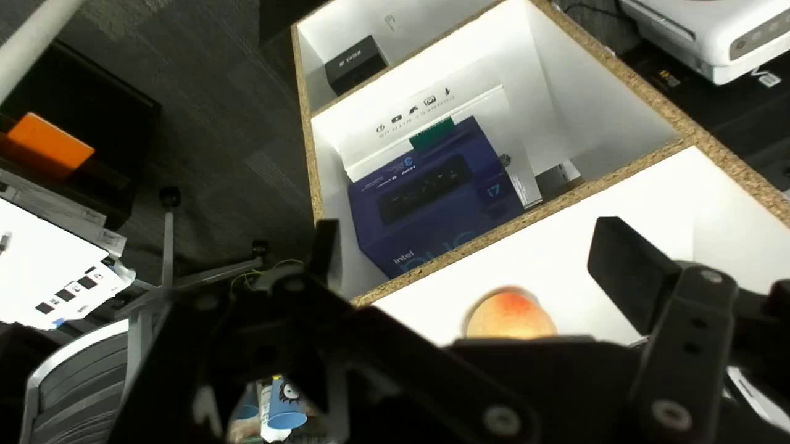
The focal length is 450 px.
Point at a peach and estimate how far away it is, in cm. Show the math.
Position in the image: (508, 316)
Opposite edges: (471, 313), (548, 316)
Span in the image = √((548 − 471)² + (316 − 313)²) = 77 px
Real span ≈ 6.4 cm
Distance from the camera = focal length × real span / span in the image = 450 × 6.4 / 77 = 37.4 cm
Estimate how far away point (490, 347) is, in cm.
9.1
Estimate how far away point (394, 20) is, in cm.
83.2
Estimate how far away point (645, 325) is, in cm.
12.6
